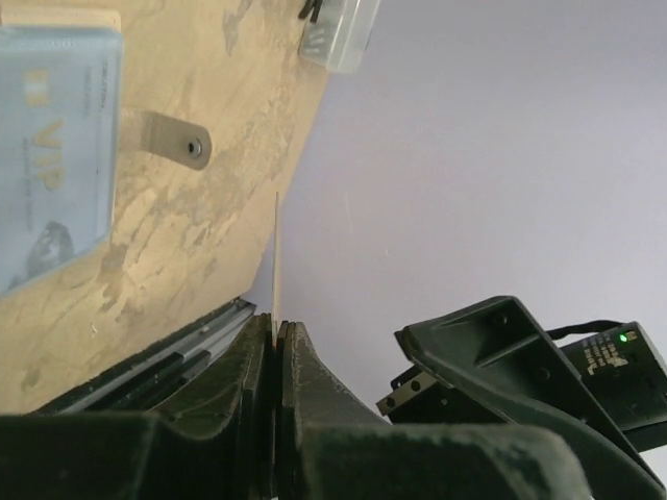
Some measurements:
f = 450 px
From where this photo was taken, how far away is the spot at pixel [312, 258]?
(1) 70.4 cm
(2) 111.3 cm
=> (1) 70.4 cm
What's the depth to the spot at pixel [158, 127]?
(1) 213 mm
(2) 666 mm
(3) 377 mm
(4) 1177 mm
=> (1) 213 mm
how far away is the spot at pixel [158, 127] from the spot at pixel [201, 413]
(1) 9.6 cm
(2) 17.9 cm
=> (2) 17.9 cm
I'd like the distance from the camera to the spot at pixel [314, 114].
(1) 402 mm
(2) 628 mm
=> (2) 628 mm
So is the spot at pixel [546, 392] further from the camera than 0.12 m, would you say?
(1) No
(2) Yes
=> (2) Yes
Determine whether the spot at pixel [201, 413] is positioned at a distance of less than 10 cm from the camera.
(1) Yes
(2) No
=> (1) Yes
